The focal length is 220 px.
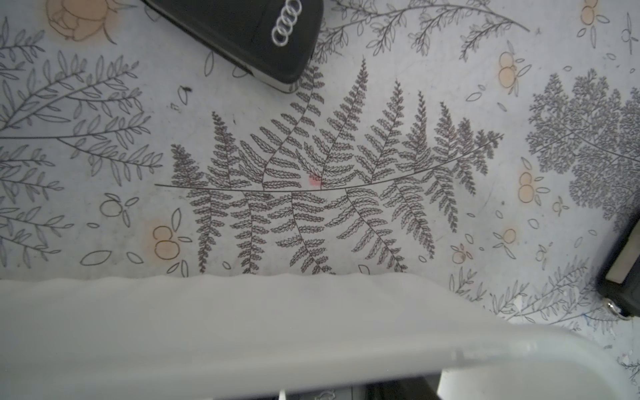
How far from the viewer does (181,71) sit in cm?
8.6

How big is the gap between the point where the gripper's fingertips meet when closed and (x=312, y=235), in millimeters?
37

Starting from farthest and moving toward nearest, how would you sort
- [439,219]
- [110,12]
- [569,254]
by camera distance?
[569,254] → [439,219] → [110,12]

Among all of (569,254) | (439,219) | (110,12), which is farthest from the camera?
(569,254)

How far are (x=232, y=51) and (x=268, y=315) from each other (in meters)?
0.085

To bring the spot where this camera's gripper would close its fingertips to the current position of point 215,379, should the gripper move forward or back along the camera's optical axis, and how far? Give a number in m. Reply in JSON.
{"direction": "back", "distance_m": 0.051}

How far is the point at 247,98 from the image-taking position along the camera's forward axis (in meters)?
0.092

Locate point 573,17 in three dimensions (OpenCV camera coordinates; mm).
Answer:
(134, -93, 121)

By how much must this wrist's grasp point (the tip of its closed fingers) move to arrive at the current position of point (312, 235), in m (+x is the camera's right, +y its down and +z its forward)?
(-0.005, -0.036, 0.008)

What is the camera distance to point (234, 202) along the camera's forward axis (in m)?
0.095

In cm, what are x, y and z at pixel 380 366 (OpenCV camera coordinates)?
(1.1, 3.0, 4.4)

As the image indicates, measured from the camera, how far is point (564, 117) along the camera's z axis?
0.416 ft

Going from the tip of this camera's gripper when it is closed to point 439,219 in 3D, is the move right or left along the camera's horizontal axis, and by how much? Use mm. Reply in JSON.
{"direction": "right", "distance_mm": 60}

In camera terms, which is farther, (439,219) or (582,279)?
(582,279)

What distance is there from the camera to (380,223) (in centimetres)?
11.0

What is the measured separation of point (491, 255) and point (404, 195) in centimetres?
6.4

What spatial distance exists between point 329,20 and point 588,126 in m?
0.159

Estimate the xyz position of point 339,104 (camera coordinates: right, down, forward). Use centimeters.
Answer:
(0.7, -4.0, 10.0)

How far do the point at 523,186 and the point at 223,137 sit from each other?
15.7 centimetres

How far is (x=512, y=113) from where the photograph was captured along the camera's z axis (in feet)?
0.392

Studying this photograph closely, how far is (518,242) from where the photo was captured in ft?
0.424

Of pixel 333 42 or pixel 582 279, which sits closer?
pixel 333 42

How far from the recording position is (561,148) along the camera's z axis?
129 millimetres

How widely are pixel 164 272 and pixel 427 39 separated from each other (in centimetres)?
15.1

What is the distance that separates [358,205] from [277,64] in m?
0.063

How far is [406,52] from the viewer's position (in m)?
0.104

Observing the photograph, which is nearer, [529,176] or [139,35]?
[139,35]
